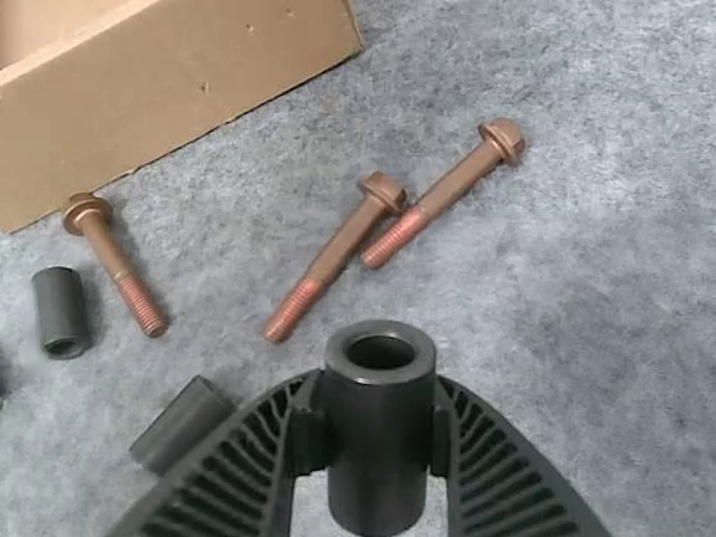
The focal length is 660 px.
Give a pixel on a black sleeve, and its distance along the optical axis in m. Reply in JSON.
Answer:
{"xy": [377, 465], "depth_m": 0.107}

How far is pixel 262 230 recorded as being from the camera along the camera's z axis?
0.275m

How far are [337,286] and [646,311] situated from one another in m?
0.111

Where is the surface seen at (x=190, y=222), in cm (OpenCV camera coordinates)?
(-7.0, -1.9, 28.8)

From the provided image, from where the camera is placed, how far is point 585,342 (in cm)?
21.5

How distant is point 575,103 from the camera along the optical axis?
25.3cm

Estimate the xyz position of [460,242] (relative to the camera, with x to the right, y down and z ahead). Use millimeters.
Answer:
(38, -10, 245)

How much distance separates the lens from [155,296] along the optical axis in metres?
0.278

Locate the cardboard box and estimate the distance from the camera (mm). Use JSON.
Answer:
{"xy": [153, 75], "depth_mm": 268}

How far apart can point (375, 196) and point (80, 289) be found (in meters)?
0.129

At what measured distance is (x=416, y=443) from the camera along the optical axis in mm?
108

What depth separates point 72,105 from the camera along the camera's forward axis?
264mm

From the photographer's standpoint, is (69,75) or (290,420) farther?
(69,75)

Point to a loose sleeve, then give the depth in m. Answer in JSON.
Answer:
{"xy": [184, 424], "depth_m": 0.233}

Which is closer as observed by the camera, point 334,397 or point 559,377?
point 334,397

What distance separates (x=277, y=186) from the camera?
28.2 cm

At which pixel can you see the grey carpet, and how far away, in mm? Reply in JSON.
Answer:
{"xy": [666, 297], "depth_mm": 213}

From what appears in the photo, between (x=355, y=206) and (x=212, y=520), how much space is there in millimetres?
188

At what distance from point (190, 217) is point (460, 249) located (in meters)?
0.119

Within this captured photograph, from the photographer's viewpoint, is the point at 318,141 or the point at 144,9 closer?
the point at 144,9

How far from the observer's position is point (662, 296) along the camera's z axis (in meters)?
0.214
